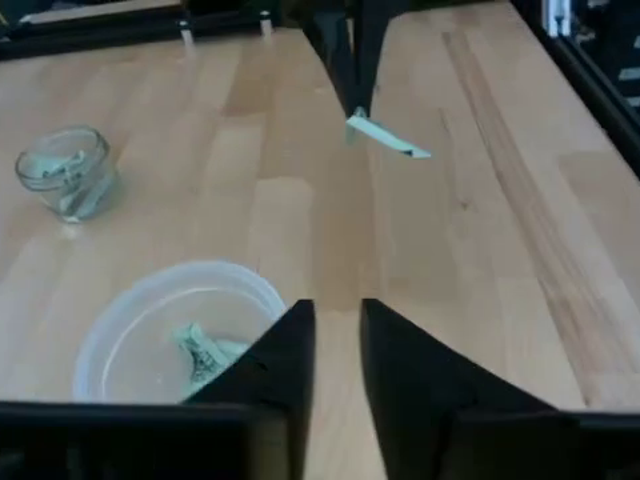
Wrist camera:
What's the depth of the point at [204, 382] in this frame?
8.7 inches.
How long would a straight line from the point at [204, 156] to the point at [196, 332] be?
7.8 inches.
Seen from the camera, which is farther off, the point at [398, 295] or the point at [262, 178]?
The point at [262, 178].
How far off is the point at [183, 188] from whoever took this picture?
14.2 inches.
